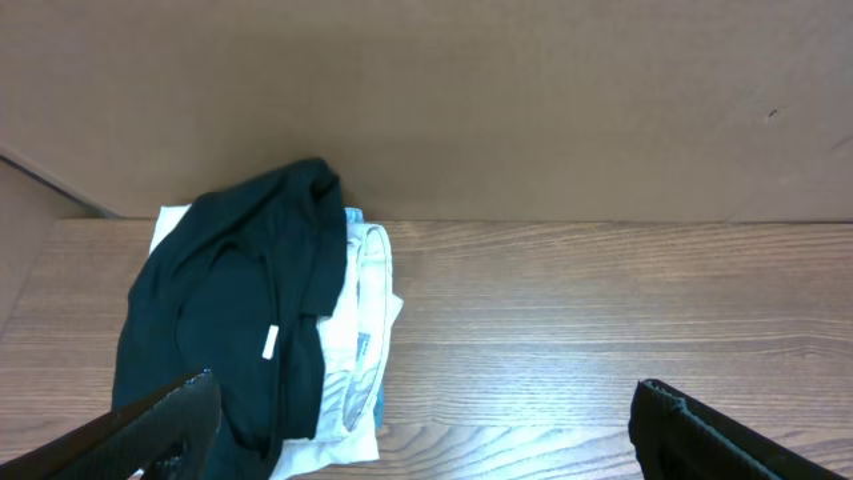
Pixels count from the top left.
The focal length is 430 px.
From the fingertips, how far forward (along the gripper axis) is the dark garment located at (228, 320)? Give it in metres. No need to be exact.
Estimated 0.23 metres.

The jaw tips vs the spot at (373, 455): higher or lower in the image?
In the image, the jaw tips appear higher than the spot at (373, 455).

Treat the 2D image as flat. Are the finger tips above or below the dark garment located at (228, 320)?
The finger tips appear below the dark garment located at (228, 320) in the 2D image.

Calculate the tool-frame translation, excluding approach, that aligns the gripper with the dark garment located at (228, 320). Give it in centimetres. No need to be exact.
Move the gripper 17 centimetres left and 15 centimetres down.

